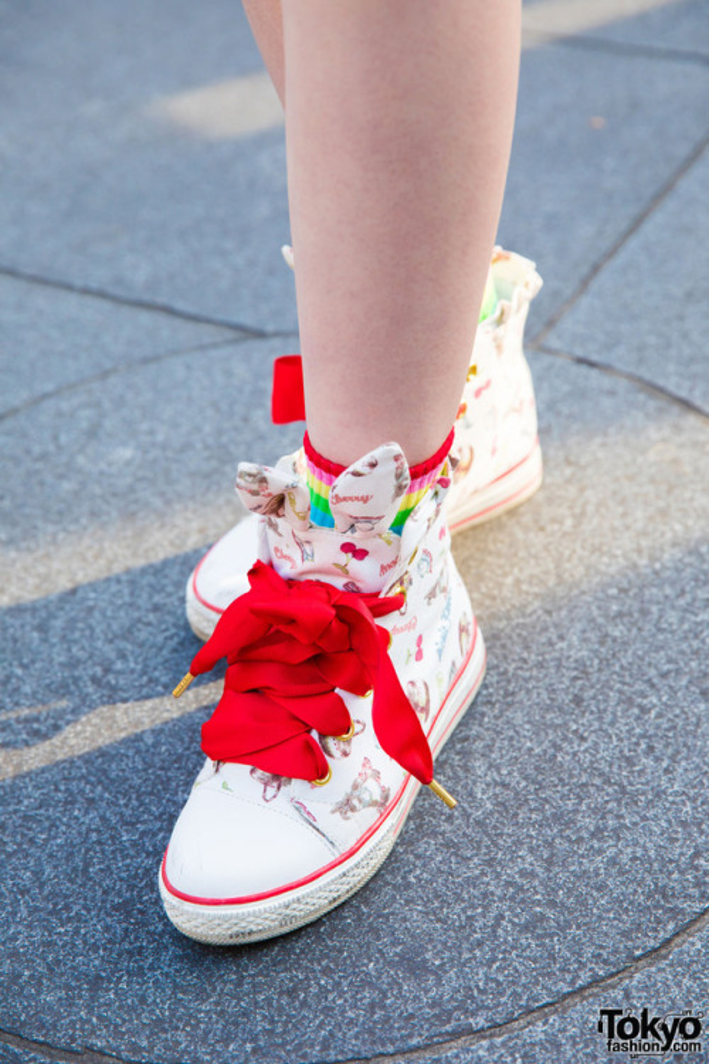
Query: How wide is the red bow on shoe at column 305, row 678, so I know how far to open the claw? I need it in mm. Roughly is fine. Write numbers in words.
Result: one hundred fifteen millimetres
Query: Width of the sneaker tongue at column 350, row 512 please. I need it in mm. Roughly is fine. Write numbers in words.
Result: seventy millimetres
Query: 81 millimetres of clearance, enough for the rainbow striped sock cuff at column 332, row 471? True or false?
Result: true
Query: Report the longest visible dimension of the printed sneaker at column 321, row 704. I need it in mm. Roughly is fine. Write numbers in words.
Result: two hundred fifty-two millimetres
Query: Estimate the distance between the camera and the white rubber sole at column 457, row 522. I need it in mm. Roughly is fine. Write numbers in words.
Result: nine hundred ninety-two millimetres
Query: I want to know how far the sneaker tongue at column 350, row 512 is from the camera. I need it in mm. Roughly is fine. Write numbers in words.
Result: seven hundred forty-five millimetres
